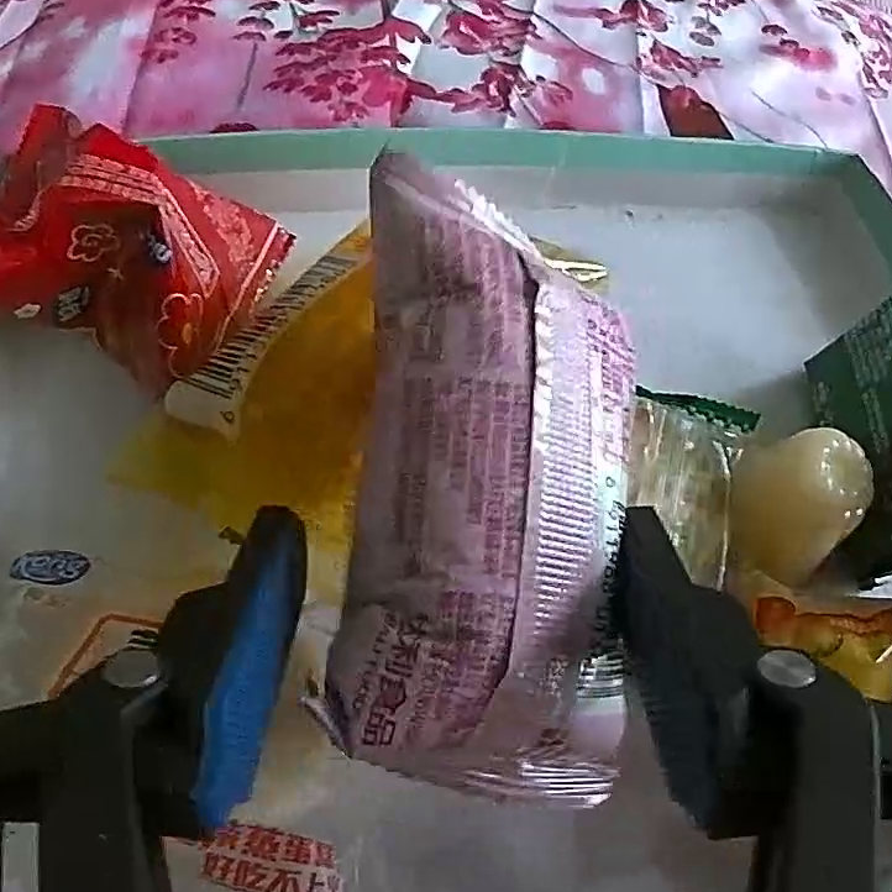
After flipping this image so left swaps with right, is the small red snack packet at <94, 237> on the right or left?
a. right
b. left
a.

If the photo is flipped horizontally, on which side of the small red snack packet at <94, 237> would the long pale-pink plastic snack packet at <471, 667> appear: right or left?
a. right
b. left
b.

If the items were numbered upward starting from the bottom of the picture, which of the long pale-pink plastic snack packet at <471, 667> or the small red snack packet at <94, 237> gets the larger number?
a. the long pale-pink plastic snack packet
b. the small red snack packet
b.

